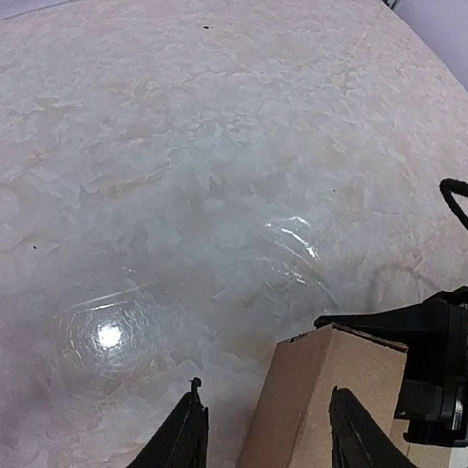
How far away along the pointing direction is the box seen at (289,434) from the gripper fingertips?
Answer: Still 1.3 in.
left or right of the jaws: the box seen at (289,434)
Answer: Hmm, right.
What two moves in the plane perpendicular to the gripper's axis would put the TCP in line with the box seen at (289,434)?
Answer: Move the gripper 0.5 in to the right and 2.9 in down.
